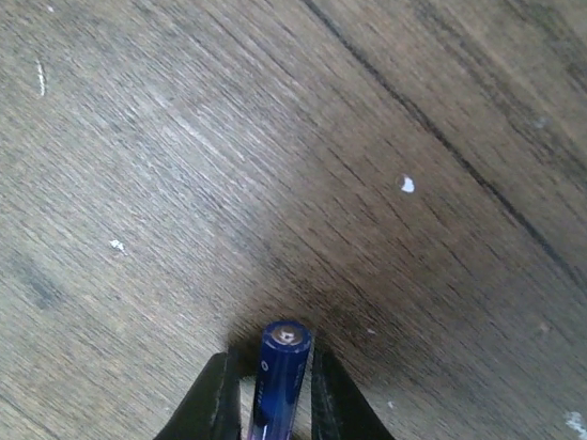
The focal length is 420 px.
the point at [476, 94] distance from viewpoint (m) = 0.069
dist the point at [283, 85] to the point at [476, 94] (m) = 0.032
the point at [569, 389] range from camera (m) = 0.084
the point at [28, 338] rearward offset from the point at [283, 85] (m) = 0.035
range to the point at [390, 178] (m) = 0.076
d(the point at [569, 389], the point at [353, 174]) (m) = 0.063
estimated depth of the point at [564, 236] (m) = 0.074
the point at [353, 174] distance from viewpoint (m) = 0.077
